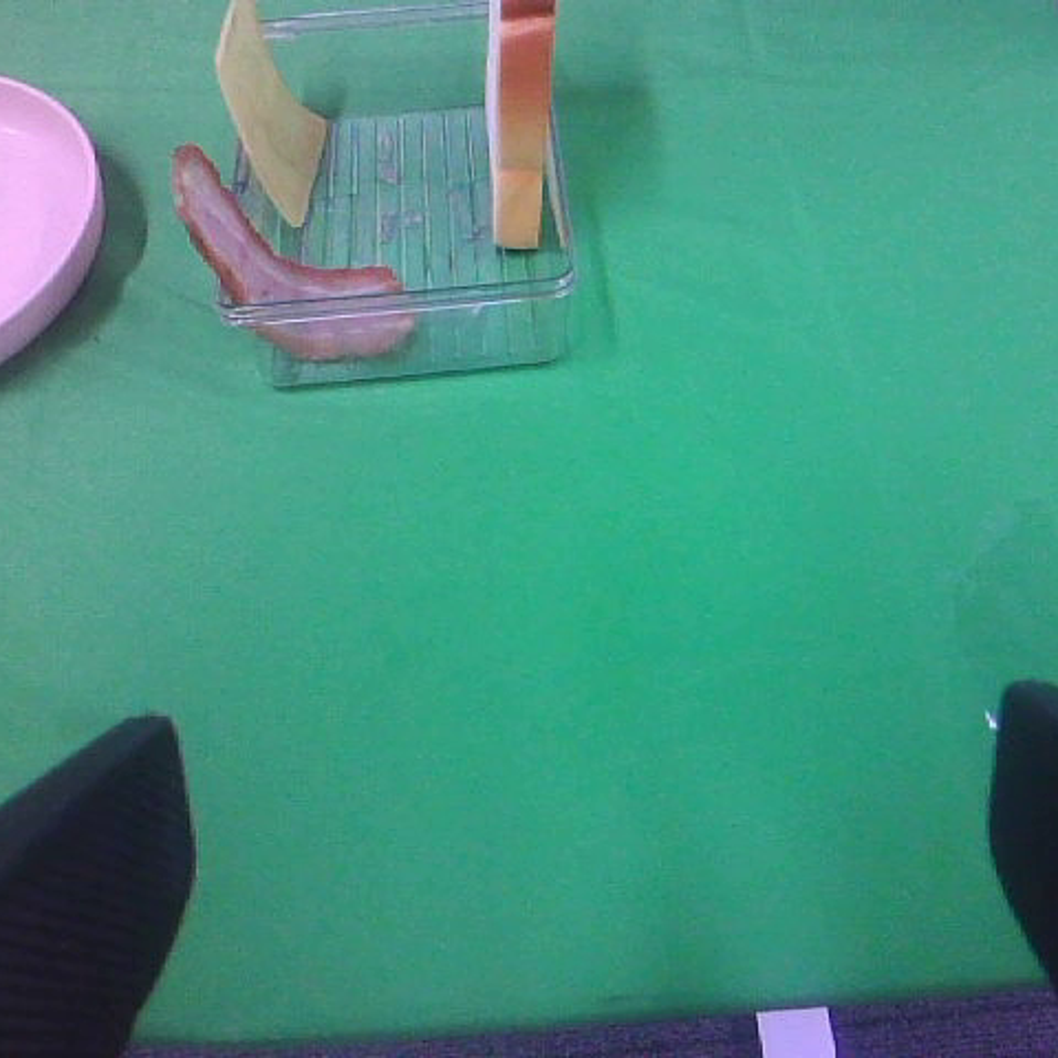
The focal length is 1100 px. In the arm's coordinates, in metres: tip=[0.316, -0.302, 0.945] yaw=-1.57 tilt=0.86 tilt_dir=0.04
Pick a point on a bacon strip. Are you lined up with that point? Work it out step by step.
Bacon strip: at (252, 274)
Spot straight below the gripper: (580, 971)
Offset right in the picture ≈ -0.123 m
Offset up in the picture ≈ 0.241 m
Picture right, in the arm's axes = (cos(yaw), sin(yaw)) = (cos(-1.57), sin(-1.57)) = (0.001, -1.000)
Picture up, in the arm's axes = (-sin(yaw), cos(yaw)) = (1.000, 0.001)
Move = offset right × picture right + offset up × picture up = -0.123 × (0.001, -1.000) + 0.241 × (1.000, 0.001) = (0.241, 0.123) m
Target = tip + move = (0.316, -0.302) + (0.241, 0.123) = (0.557, -0.179) m
Distance to move = √(0.241² + 0.123²) = 0.271 m
Lined up (within 0.02 m)? 0.271 ≥ 0.02, so no
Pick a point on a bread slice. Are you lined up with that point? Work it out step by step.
Bread slice: at (508, 100)
Spot straight below the gripper: (580, 971)
Offset right in the picture ≈ -0.026 m
Offset up in the picture ≈ 0.302 m
Picture right, in the arm's axes = (cos(yaw), sin(yaw)) = (cos(-1.57), sin(-1.57)) = (0.001, -1.000)
Picture up, in the arm's axes = (-sin(yaw), cos(yaw)) = (1.000, 0.001)
Move = offset right × picture right + offset up × picture up = -0.026 × (0.001, -1.000) + 0.302 × (1.000, 0.001) = (0.302, 0.026) m
Target = tip + move = (0.316, -0.302) + (0.302, 0.026) = (0.618, -0.276) m
Distance to move = √(0.302² + 0.026²) = 0.303 m
Lined up (within 0.02 m)? 0.303 ≥ 0.02, so no
